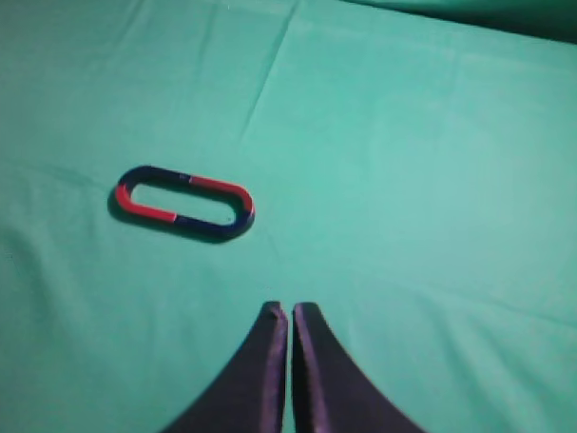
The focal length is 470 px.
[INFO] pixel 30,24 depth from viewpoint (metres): 0.72
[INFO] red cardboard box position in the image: No red cardboard box in view
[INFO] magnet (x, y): 183,203
